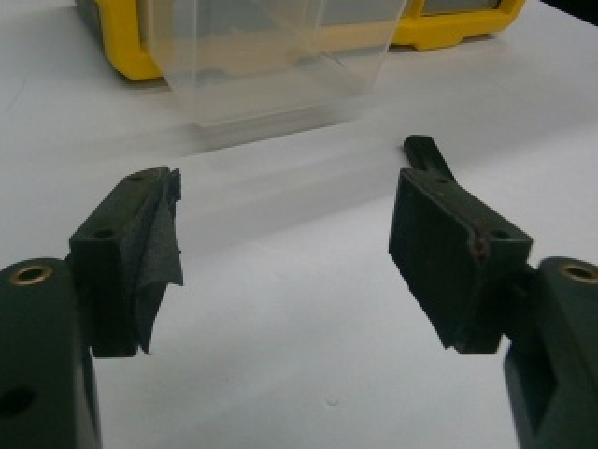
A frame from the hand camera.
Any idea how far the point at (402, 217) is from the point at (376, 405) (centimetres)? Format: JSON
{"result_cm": 7.5}
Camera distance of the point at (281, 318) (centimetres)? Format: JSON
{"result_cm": 16.0}
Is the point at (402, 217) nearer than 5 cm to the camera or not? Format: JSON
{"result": false}
